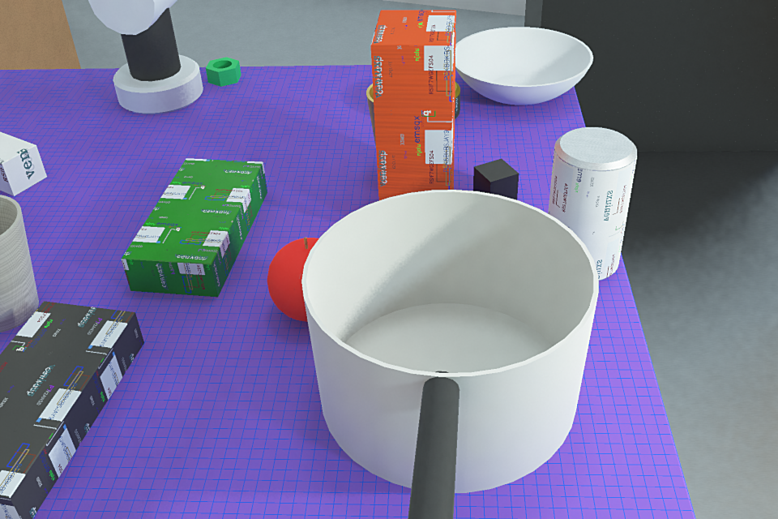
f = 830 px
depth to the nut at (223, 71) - 1.053 m
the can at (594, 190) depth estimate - 0.667 m
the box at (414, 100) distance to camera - 0.708 m
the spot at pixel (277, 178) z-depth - 0.884 m
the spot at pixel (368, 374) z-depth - 0.511 m
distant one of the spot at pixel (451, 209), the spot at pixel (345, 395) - the spot at pixel (451, 209)
